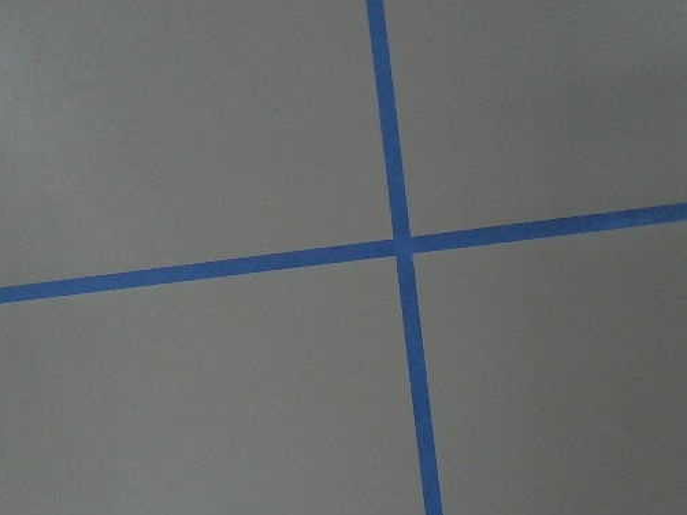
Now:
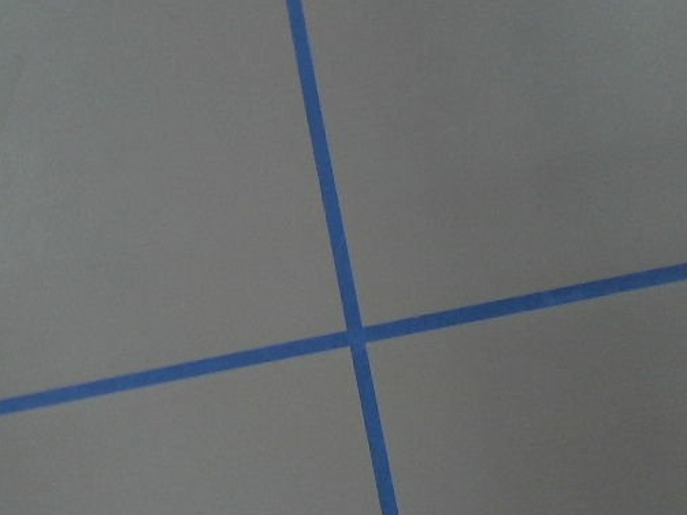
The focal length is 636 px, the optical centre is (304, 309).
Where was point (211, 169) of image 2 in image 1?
[259, 55]
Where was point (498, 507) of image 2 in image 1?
[538, 432]
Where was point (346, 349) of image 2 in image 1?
[392, 259]
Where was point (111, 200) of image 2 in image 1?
[149, 83]
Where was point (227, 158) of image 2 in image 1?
[277, 44]
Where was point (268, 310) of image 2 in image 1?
[311, 211]
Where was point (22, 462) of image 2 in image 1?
[43, 354]
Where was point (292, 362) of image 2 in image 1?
[332, 268]
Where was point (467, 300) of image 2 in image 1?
[525, 214]
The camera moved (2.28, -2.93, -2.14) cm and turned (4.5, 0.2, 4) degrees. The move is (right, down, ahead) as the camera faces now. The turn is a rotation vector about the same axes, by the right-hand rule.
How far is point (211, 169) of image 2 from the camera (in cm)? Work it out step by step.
Match in image 1: (259, 55)
Lens distortion: small
Corrected for the turn = (259, 55) rotated by (-4.5, -0.2, -4) degrees = (243, 115)
Disparity in y = 115 - 169 = -54 px
Pixels from centre = 115 - 309 = -194 px
Depth = (focal length * move down - pixels from centre * move ahead) / disparity = (636 * (-2.93) - (-194) * (-2.14)) / (-54) = (-1863.48 - 415.16) / (-54) = -2278.64 / (-54) = 42.2 cm
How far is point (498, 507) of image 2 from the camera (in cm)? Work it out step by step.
Match in image 1: (538, 432)
Lens distortion: small
Corrected for the turn = (538, 432) rotated by (-4.5, -0.2, -4) degrees = (549, 468)
Disparity in x = 549 - 498 = 51 px
Pixels from centre = 549 - 304 = 245 px
Depth = (focal length * move right - pixels from centre * move ahead) / disparity = (636 * 2.28 - 245 * (-2.14)) / 51 = (1450.08 - (-524.3)) / 51 = 1974.38 / 51 = 38.7 cm
